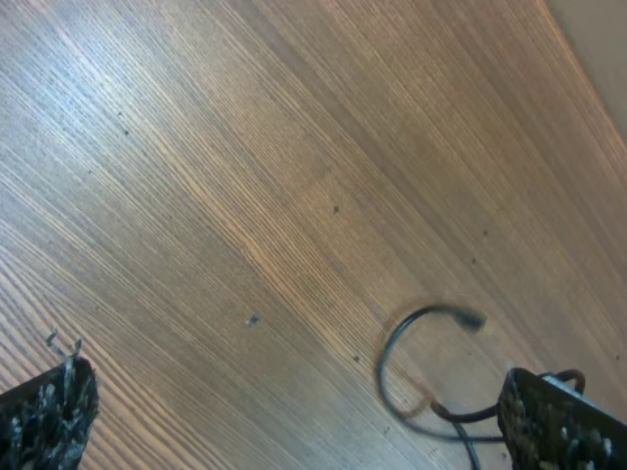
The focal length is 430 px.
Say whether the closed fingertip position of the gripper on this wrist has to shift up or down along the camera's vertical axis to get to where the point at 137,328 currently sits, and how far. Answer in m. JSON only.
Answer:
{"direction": "down", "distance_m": 0.035}

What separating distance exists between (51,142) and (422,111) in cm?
29.7

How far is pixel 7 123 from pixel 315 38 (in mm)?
235

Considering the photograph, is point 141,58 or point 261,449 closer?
point 141,58

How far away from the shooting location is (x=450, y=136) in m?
0.39

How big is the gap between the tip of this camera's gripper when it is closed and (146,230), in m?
0.25

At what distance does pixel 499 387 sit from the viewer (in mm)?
421

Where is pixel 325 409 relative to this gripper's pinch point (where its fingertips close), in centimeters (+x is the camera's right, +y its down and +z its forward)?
(1.4, 11.5, 26.7)

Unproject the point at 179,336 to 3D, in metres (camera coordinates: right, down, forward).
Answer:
(-0.102, 0.077, 0.320)

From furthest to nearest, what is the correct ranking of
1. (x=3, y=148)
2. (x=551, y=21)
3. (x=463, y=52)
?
(x=551, y=21)
(x=463, y=52)
(x=3, y=148)

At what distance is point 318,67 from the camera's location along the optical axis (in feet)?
1.14

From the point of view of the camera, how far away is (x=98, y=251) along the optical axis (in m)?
0.30

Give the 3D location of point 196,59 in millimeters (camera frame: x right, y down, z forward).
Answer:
(-88, -132, 316)

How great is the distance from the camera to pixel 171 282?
0.32 metres

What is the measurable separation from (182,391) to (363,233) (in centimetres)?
19.4

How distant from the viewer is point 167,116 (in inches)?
12.25

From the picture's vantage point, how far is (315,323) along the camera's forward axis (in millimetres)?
356

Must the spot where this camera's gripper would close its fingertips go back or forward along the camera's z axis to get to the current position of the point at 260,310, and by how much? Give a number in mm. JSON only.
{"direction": "forward", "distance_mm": 245}

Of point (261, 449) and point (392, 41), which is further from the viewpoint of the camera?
point (392, 41)

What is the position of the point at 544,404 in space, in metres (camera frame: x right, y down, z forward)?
(0.044, 0.032, 0.081)

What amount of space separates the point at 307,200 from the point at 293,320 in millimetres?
100

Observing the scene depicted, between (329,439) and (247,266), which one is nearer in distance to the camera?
(247,266)

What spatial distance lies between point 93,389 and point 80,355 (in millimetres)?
241

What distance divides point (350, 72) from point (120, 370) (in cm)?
29.7

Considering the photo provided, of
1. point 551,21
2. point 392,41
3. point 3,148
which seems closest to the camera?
point 3,148

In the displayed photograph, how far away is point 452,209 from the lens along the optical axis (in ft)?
1.29

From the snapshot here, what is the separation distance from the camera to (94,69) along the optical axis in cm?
29.4
